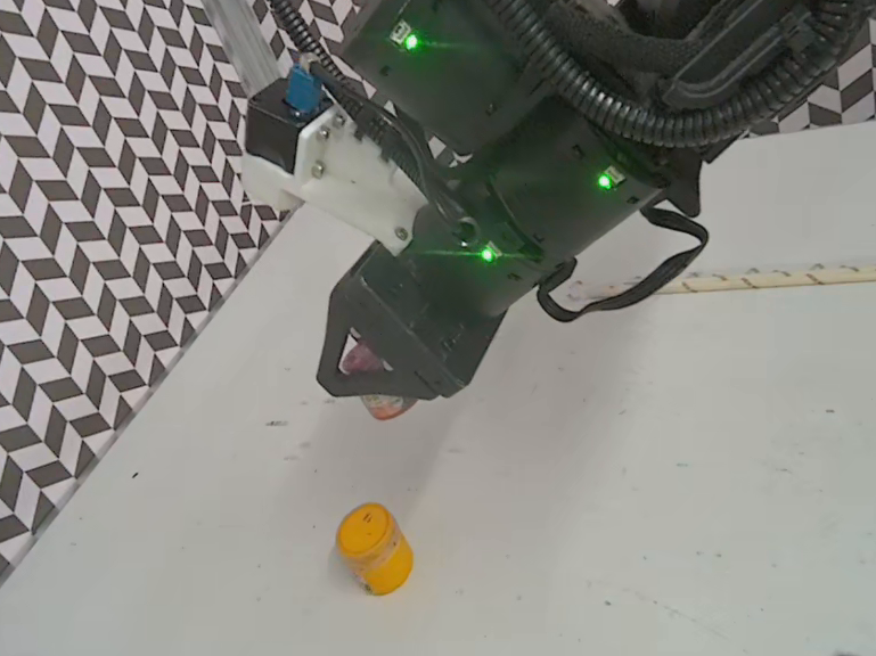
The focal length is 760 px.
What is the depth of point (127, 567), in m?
0.513
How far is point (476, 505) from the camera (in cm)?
43.8
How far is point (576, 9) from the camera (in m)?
0.255
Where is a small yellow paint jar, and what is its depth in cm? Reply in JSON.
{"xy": [370, 543], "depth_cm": 40.4}
